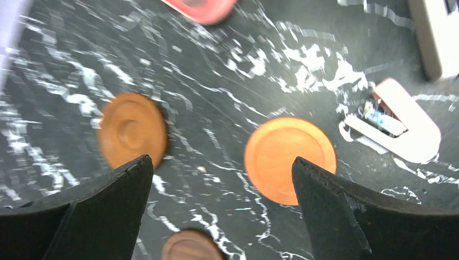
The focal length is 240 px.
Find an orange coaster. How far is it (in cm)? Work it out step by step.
Pixel: (287, 138)
Endpoints: (254, 186), (320, 130)
Apparent span = sqrt((320 - 254)^2 + (186 - 130)^2) = 87 px
True span: about 8.8 cm
Depth = focal length * true span / apparent span = 240 * 8.8 / 87 = 24.3 cm
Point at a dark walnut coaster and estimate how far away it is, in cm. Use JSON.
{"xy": [188, 246], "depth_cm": 28.7}
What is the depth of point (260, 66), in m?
0.246
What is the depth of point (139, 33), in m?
0.297
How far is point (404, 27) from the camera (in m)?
0.199
